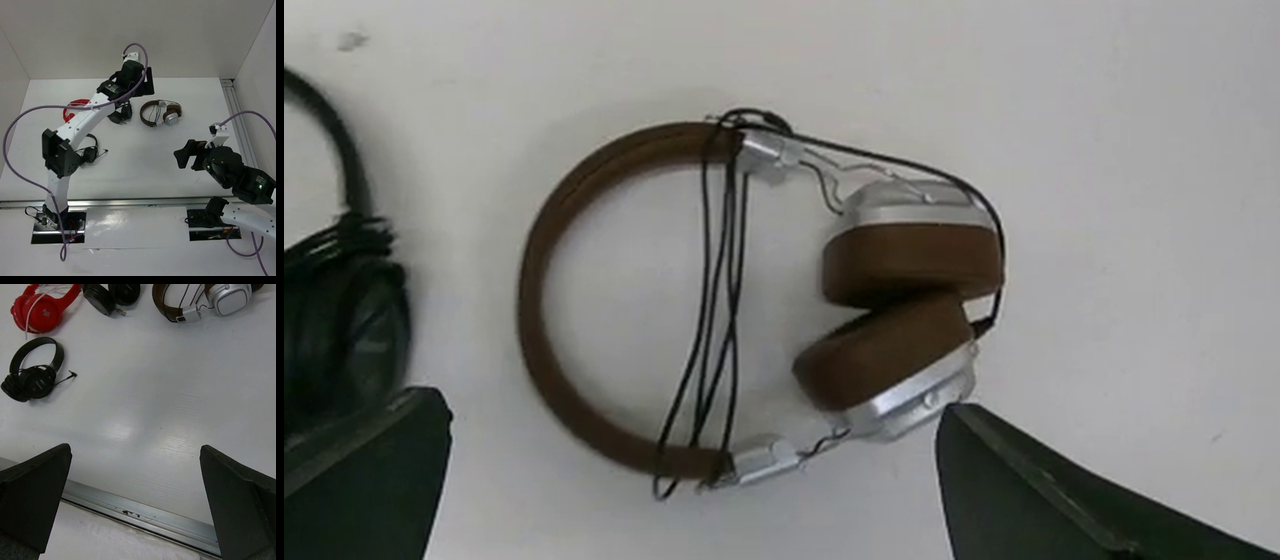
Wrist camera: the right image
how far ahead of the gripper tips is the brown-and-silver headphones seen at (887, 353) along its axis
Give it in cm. For the fingertips to be even with the brown-and-silver headphones seen at (887, 353), the arm must advance 13.1 centimetres.
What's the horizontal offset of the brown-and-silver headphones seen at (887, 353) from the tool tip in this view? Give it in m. The horizontal offset in the image from the tool tip to the brown-and-silver headphones seen at (887, 353) is 0.068 metres right.
